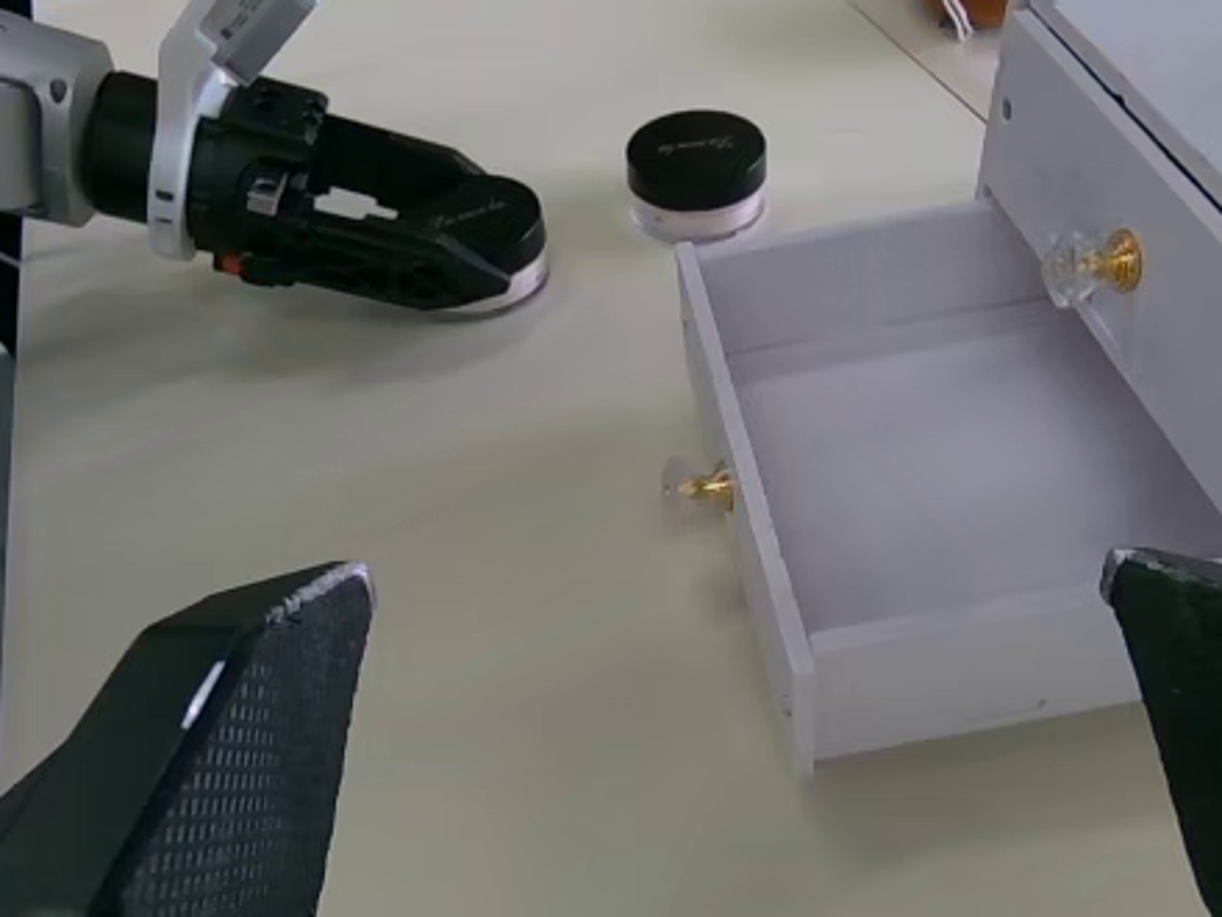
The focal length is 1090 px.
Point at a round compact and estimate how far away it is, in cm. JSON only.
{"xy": [701, 157], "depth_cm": 40.6}
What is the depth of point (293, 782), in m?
0.082
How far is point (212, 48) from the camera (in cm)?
34.1
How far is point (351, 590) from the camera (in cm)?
10.1
